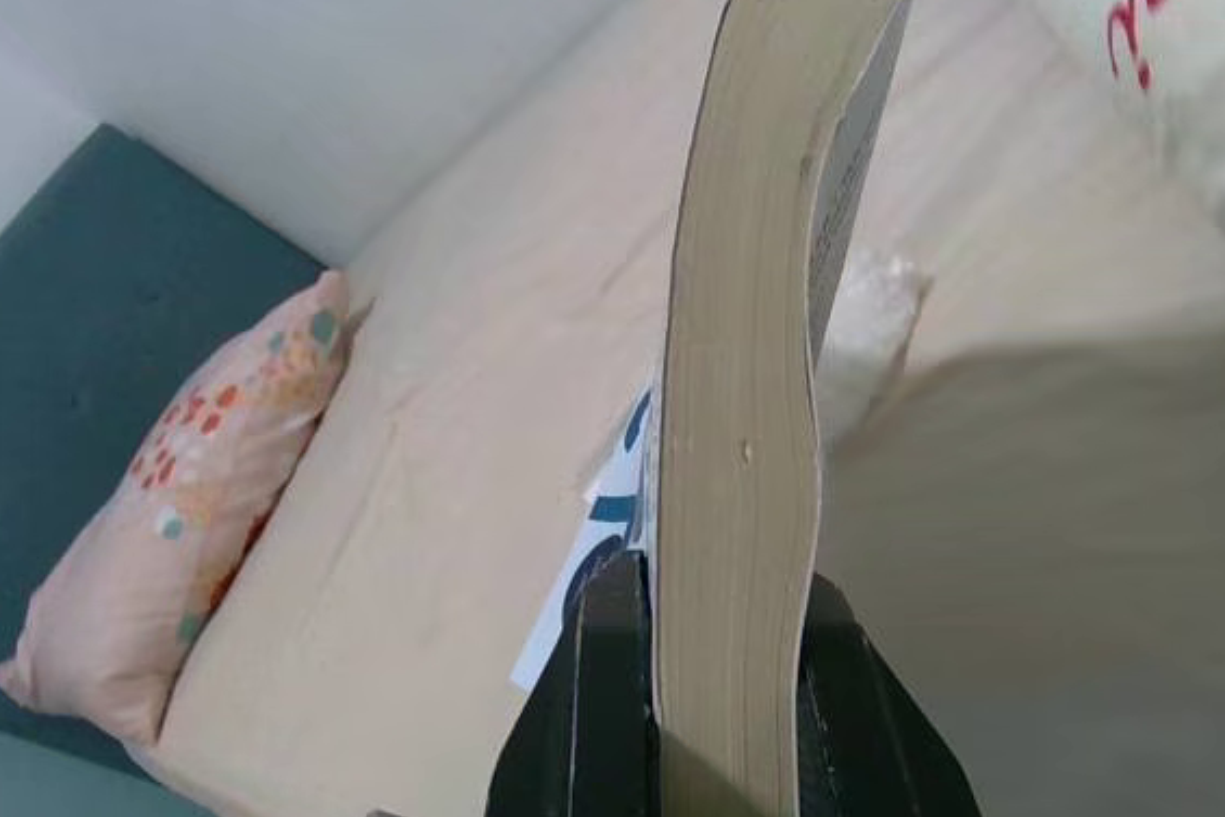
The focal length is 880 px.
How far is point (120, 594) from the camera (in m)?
1.108
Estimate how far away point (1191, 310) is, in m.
0.233
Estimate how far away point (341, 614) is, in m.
0.755
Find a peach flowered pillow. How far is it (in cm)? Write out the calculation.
Pixel: (174, 493)
Edges: (69, 715), (279, 305)
Span in pixels = √((279 - 69)² + (715 - 305)²) = 461 px
Physical span ≈ 62.0 cm
Distance from the camera = focal length · physical span / span in pixels = 880 · 62.0 / 461 = 118.4 cm
